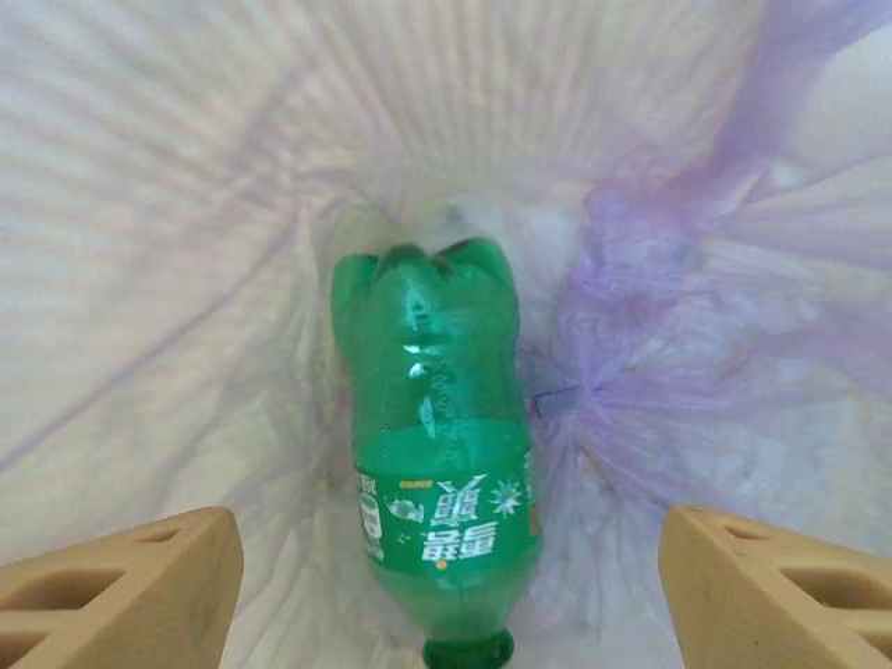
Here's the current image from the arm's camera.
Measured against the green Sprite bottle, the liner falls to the left in the image.
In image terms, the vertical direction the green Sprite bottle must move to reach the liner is up.
